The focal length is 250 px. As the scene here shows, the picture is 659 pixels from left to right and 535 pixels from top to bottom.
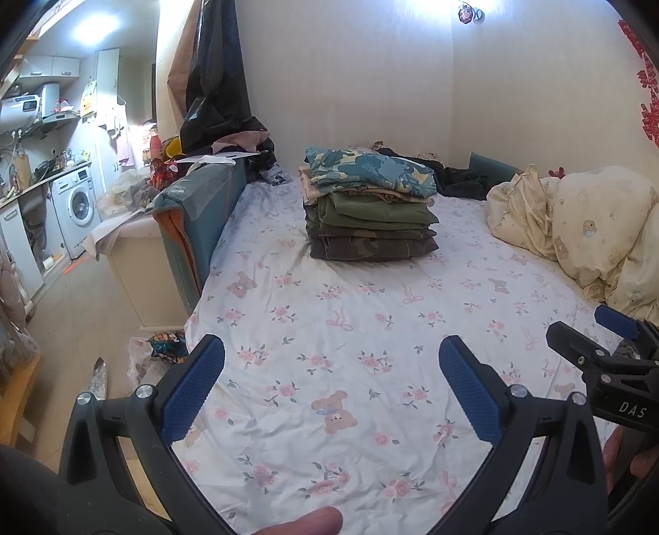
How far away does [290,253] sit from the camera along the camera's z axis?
0.621 metres

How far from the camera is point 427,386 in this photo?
0.327 meters

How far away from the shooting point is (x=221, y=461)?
204 mm

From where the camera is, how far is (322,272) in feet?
1.867

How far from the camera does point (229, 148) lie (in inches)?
38.79

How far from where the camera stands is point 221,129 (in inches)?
36.03

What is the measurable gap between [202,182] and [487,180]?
137.3 cm

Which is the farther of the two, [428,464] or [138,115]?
[138,115]

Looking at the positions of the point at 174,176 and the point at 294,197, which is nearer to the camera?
the point at 174,176

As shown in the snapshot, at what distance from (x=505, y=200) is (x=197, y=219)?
103.1 centimetres

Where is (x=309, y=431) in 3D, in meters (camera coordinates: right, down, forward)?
(-0.026, 0.207, 0.264)

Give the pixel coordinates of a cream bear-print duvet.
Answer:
(577,222)

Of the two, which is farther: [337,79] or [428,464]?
[337,79]

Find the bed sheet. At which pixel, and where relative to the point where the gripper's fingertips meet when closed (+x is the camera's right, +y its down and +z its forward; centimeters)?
(338, 313), offset (1.5, 5.7, 33.8)

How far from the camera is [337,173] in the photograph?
0.536 m

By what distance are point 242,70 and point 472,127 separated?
1.538 meters

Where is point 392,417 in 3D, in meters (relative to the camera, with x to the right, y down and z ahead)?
(0.081, 0.201, 0.284)

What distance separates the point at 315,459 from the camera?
23.0 cm

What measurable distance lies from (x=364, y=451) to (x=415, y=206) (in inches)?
20.23

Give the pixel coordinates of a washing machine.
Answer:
(78, 206)
